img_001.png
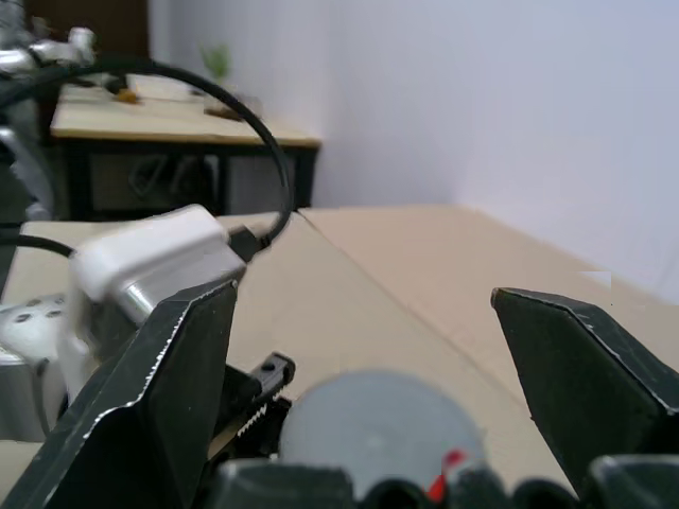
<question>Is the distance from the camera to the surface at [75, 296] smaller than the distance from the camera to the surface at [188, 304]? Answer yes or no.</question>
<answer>no</answer>
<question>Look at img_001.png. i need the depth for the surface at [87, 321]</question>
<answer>13.6 cm</answer>
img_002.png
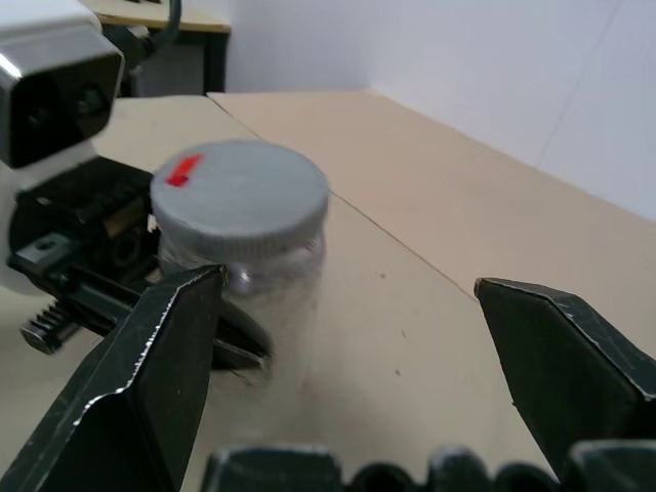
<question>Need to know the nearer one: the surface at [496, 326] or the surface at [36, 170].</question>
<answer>the surface at [496, 326]</answer>
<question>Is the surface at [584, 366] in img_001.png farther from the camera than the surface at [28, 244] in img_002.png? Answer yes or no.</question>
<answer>no</answer>
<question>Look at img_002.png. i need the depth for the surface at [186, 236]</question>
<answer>11.2 cm</answer>
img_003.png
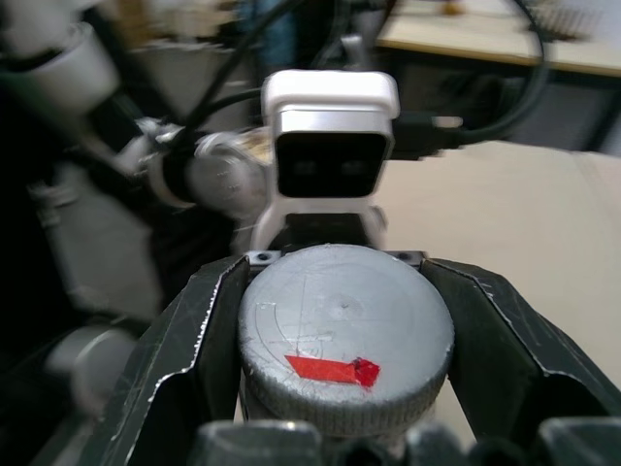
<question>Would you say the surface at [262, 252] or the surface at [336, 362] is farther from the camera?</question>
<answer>the surface at [262, 252]</answer>
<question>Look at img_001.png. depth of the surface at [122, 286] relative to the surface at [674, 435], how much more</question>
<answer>6.1 cm</answer>
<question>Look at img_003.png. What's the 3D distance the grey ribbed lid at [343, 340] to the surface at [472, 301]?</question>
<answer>2.7 cm</answer>
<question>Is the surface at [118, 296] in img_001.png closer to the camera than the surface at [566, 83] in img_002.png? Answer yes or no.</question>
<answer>yes</answer>
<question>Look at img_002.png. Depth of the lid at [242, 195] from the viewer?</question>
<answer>11.8 cm</answer>
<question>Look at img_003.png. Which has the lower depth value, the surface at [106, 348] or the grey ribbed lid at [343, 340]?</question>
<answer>the grey ribbed lid at [343, 340]</answer>
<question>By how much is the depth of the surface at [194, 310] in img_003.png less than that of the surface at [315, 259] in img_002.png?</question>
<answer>6.1 cm</answer>
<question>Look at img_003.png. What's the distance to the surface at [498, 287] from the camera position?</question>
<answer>7.4 cm</answer>
